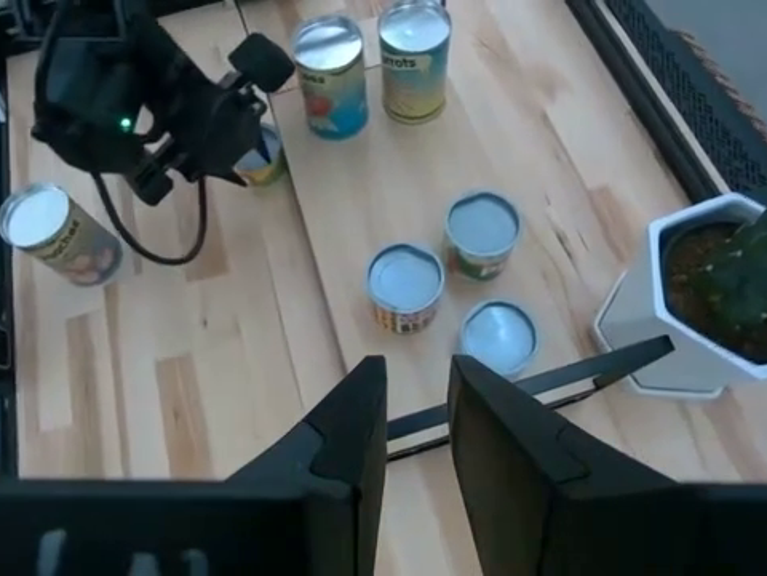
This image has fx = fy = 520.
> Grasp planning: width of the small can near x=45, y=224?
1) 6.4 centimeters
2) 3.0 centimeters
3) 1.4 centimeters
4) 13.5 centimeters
1
